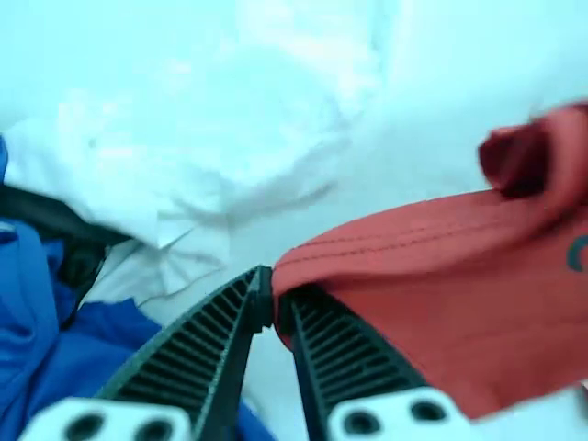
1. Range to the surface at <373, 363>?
I'd estimate 3.5 in.
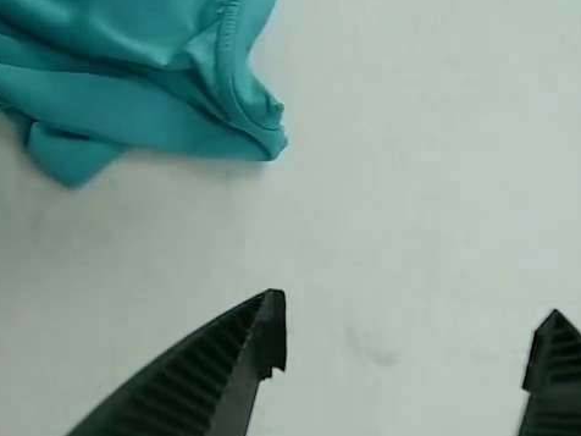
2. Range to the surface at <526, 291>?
I'd estimate 11.8 in.
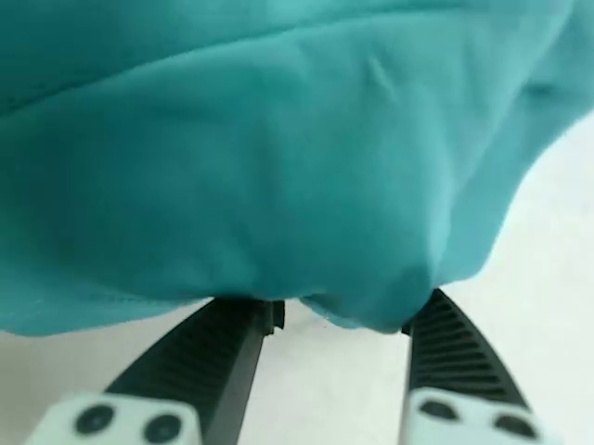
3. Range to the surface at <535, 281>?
I'd estimate 4.7 in.
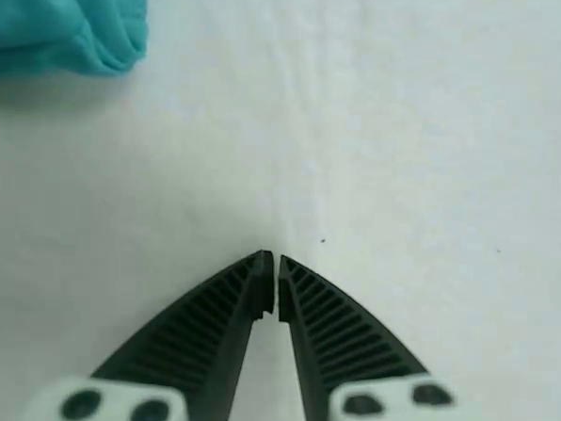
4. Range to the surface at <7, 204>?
I'd estimate 4.9 in.
